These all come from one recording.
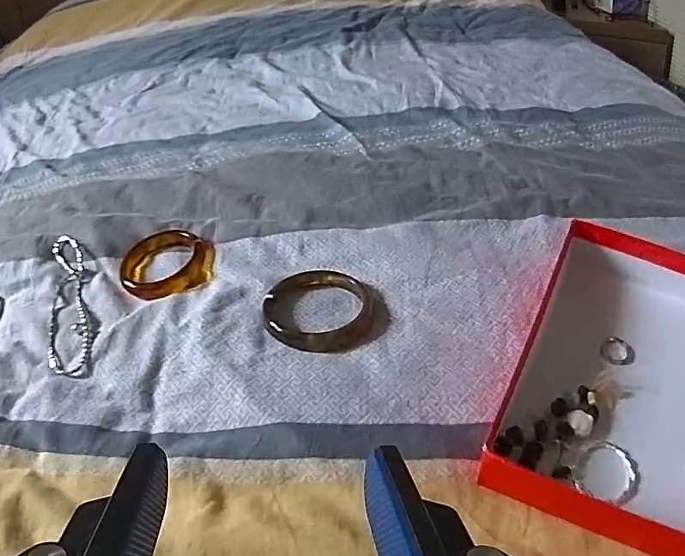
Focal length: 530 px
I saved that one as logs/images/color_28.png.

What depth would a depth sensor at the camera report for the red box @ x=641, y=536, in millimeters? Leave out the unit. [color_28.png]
210

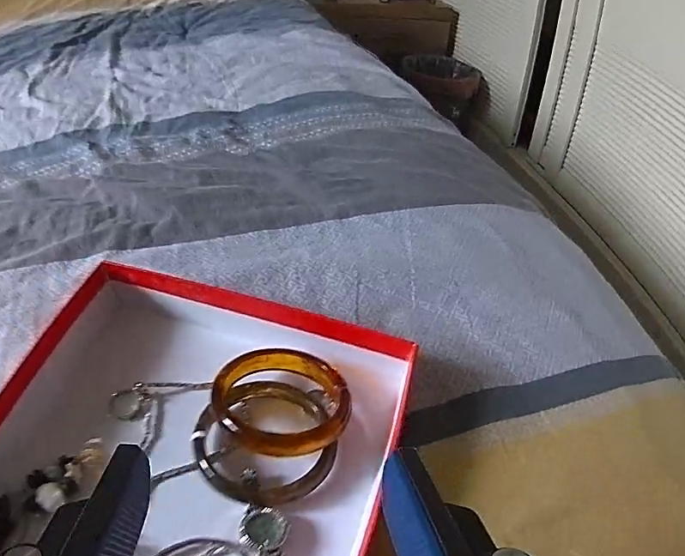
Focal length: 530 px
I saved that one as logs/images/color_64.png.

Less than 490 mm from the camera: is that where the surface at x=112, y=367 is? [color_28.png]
Yes

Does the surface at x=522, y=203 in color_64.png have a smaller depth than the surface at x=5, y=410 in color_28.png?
No

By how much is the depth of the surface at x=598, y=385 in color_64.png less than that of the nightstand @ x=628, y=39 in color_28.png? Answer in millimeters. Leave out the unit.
1074

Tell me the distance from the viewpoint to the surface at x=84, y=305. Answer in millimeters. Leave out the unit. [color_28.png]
393

